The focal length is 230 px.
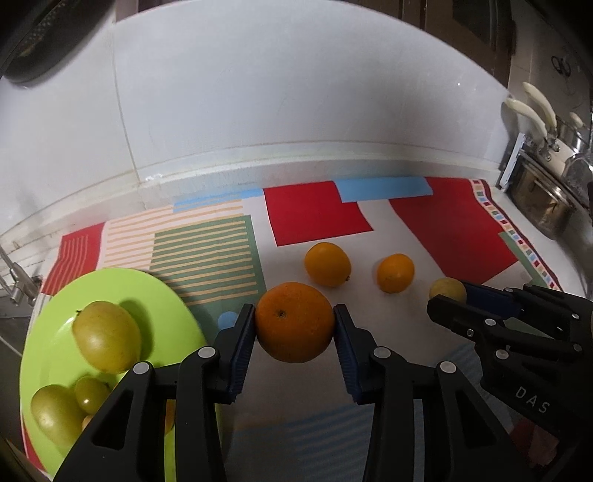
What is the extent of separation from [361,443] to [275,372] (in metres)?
0.074

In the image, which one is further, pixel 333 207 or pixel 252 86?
pixel 333 207

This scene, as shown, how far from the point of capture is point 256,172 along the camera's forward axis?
0.246 metres

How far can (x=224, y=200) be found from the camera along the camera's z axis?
0.793ft

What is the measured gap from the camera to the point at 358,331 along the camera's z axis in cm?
9.2

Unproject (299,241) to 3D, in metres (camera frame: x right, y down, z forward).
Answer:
(0.006, -0.010, 0.217)

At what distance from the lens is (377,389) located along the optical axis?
0.064 m

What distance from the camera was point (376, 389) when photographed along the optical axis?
0.210 ft

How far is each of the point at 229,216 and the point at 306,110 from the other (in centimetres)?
14.7

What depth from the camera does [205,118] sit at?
0.647ft

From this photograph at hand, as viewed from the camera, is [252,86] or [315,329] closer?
[315,329]

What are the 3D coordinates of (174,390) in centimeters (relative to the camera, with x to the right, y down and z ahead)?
(-4.3, 5.0, 6.3)

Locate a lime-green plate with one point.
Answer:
(67, 293)

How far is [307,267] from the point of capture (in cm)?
17.6

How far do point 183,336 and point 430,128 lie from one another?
39.9 centimetres

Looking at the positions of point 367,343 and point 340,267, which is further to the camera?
point 340,267

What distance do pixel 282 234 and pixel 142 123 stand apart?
197mm

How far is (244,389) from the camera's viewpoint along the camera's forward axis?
0.404ft
